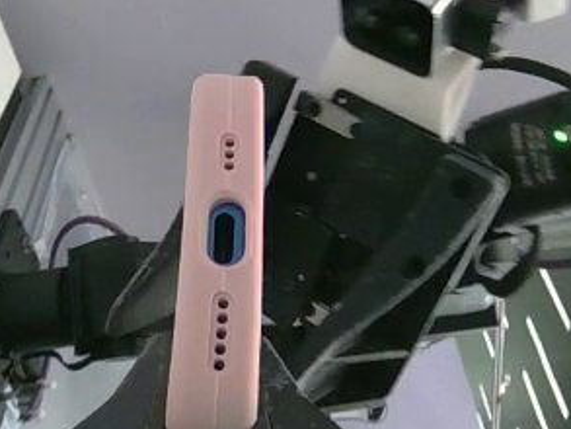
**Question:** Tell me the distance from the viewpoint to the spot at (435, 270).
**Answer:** 282 mm.

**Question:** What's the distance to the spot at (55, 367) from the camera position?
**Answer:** 688 mm.

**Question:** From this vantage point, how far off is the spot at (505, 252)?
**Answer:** 409 mm.

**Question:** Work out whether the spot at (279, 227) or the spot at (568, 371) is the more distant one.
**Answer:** The spot at (568, 371).

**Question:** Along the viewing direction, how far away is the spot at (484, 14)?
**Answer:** 282 mm.

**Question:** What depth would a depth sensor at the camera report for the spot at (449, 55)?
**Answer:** 297 mm.

